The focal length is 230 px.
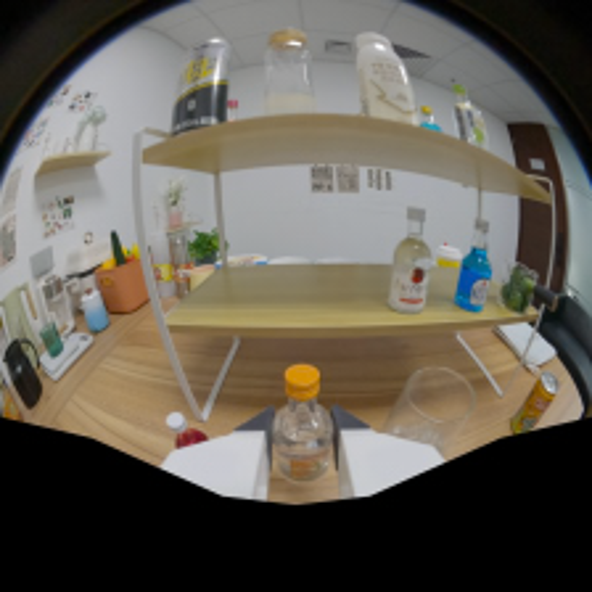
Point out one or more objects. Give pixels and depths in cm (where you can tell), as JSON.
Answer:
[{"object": "small clear bottle", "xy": [302, 442]}, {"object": "yellow can", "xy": [535, 403]}, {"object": "shelf rack", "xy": [331, 138], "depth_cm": 16.3}, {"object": "orange cap", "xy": [302, 381]}, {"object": "wooden table", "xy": [125, 397], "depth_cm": 27.9}]

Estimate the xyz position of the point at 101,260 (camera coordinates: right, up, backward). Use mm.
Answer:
(-663, 128, -565)

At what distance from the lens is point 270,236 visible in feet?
6.47

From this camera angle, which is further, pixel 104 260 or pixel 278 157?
pixel 104 260

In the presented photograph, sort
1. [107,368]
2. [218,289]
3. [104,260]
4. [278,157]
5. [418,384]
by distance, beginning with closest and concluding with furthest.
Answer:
[418,384], [278,157], [218,289], [107,368], [104,260]

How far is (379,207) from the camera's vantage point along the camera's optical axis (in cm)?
181.0

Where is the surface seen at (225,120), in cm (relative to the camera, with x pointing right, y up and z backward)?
(-6.4, 16.2, -15.6)

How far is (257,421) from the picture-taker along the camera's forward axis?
0.340 feet

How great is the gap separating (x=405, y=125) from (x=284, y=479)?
1.135 feet

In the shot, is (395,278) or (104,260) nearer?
(395,278)

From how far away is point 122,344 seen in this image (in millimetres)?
421

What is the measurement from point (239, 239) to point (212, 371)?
1789 mm

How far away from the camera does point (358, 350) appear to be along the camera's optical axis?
1.353ft

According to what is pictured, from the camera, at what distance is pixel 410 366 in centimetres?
35.6

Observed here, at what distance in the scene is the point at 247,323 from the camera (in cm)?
19.8

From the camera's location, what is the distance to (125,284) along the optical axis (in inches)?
20.84

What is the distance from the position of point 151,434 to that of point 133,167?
320 mm

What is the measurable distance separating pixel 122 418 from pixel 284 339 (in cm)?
34.1
